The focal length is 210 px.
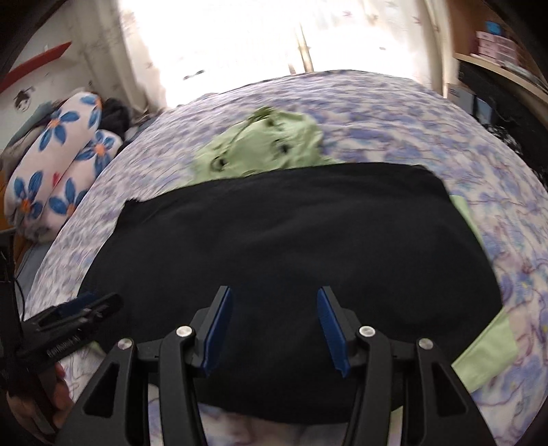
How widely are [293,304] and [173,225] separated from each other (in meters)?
0.19

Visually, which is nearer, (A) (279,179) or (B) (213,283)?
(B) (213,283)

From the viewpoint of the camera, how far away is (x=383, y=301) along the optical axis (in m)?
0.15

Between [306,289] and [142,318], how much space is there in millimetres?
178

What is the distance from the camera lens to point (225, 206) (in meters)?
0.26

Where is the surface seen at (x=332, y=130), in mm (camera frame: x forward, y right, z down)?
(385, 119, -218)

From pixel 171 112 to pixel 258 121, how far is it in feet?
3.23

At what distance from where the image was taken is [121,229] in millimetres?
318

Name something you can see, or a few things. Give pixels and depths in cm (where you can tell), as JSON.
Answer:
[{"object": "black garment", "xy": [291, 240], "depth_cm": 20.7}, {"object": "bright curtained window", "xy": [240, 45]}]

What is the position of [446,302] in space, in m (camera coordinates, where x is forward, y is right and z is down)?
(0.125, 0.144, 0.055)

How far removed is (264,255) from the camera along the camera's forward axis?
204 mm

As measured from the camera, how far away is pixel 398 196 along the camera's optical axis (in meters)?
0.22

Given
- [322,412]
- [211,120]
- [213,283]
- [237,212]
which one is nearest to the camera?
[322,412]

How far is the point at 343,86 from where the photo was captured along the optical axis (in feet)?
1.96

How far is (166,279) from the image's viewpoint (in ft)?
0.70

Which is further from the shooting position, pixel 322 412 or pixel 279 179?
pixel 279 179

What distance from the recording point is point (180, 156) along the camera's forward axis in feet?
1.59

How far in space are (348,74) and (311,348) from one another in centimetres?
104.5
